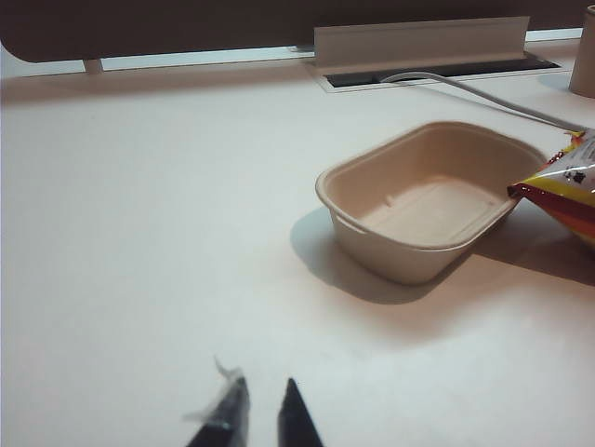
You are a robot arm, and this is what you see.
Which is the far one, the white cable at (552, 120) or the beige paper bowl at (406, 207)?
The white cable
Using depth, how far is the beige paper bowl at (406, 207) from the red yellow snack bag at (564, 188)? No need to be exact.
117 mm
